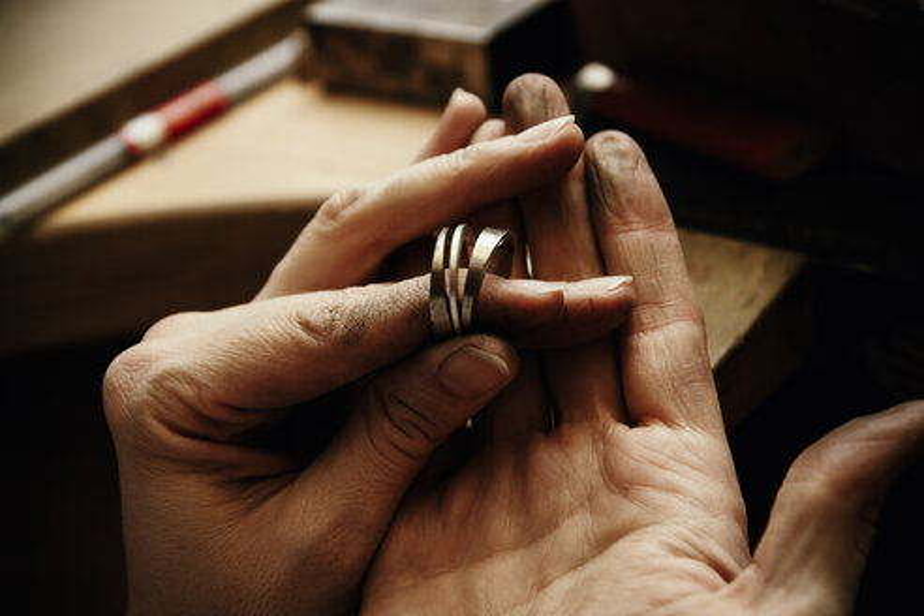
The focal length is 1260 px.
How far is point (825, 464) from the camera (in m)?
0.215
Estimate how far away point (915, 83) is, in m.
0.276
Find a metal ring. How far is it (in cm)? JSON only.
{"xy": [440, 286], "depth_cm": 22.9}
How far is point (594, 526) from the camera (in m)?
0.237
